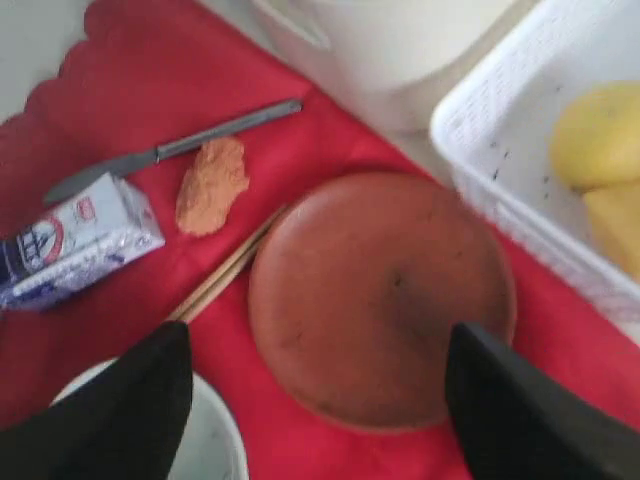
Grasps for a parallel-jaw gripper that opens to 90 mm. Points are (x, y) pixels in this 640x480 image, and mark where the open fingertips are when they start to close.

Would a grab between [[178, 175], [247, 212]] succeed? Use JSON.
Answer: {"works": true}

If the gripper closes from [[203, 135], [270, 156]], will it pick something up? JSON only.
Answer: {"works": false, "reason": "slips"}

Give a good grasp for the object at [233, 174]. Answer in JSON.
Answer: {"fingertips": [[183, 171], [250, 203]]}

